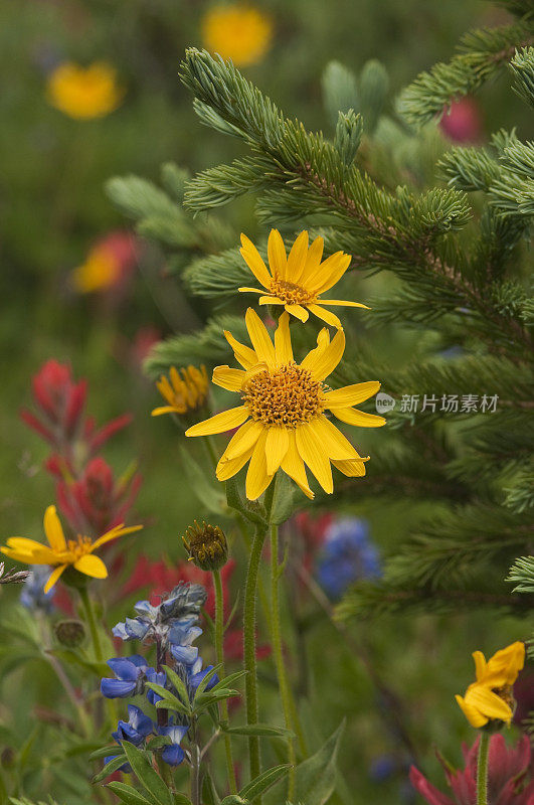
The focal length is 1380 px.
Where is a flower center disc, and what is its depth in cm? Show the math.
Location: (284, 396)
Edges: (241, 396), (322, 396)
Size in pixels = 322 - 241 = 81 px
Actual size ≈ 2.3 cm
Distance from the camera = focal length * actual size / size in pixels = 1380 * 2.3 / 81 = 39.2 cm
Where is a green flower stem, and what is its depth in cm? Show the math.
Location: (279, 651)
Edges: (271, 526), (293, 796)
Size in pixels = sqrt((293 - 271)^2 + (796 - 526)^2) = 271 px
Actual size ≈ 8.1 cm
Distance from the camera = focal length * actual size / size in pixels = 1380 * 8.1 / 271 = 41.2 cm
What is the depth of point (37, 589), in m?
0.509
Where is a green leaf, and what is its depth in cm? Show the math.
Location: (259, 731)
Edges: (224, 730), (294, 733)
Size in pixels = sqrt((294 - 224)^2 + (733 - 730)^2) = 70 px
Actual size ≈ 1.9 cm
Distance from the camera = focal length * actual size / size in pixels = 1380 * 1.9 / 70 = 37.5 cm
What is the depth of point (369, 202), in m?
0.421
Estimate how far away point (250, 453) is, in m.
0.385
